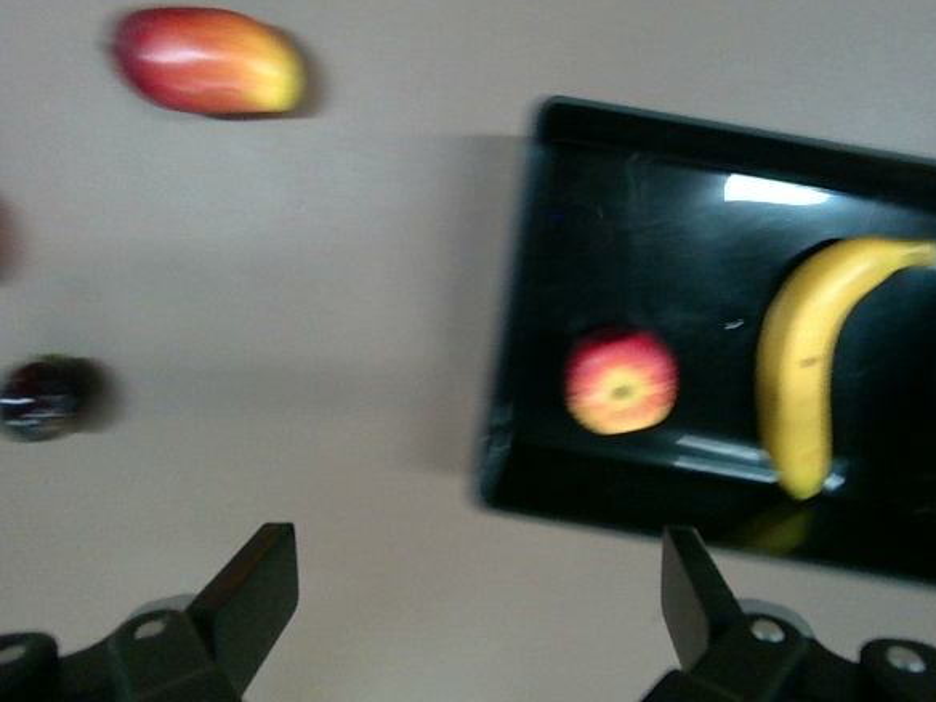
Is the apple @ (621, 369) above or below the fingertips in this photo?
Above.
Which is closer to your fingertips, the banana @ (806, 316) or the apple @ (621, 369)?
The apple.
